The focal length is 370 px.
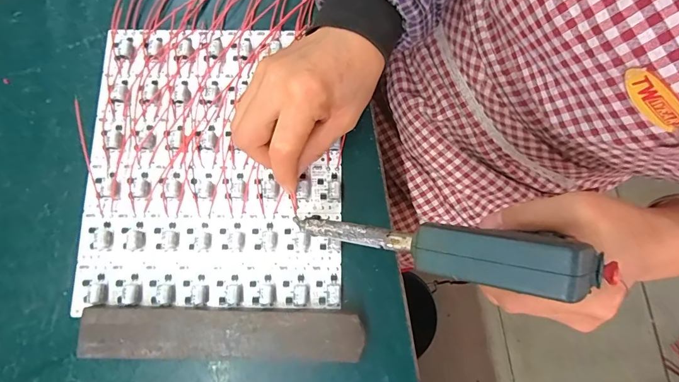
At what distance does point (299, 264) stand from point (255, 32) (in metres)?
0.202

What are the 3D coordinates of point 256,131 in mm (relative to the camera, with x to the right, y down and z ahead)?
(-55, -39, 244)

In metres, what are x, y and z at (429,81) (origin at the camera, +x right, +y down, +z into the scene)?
(0.088, -0.108, 0.364)

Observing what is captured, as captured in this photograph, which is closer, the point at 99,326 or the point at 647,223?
the point at 647,223

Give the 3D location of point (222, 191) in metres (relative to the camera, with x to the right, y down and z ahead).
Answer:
(-0.094, 0.000, 0.295)

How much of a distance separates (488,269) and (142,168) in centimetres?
26.8

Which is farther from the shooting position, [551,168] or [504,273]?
[551,168]

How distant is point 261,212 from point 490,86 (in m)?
0.223

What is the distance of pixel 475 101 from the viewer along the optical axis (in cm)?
34.7

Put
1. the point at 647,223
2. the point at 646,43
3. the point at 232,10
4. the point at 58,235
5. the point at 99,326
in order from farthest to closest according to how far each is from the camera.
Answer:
the point at 232,10, the point at 58,235, the point at 99,326, the point at 647,223, the point at 646,43

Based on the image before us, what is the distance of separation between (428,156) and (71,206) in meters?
0.320

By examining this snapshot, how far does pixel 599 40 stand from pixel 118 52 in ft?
1.146

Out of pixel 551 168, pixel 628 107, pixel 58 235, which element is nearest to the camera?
pixel 628 107

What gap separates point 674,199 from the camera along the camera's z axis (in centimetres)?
28.3

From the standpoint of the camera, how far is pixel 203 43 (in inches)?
12.45

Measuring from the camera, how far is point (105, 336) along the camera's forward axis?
0.261 m

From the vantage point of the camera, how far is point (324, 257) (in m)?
0.288

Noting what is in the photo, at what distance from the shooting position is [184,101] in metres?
0.303

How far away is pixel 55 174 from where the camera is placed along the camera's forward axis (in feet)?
0.985

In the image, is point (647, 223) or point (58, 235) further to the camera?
point (58, 235)

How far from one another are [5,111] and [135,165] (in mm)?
127

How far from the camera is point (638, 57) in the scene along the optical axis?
18.6 cm

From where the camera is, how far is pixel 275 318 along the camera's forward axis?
26.5cm
